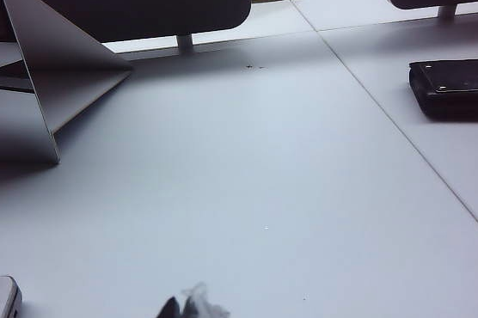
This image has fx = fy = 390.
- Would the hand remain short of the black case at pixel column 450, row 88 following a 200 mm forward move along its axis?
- Yes
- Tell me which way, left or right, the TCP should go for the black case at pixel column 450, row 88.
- Right
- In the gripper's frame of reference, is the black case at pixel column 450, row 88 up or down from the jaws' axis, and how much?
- Down 68 mm
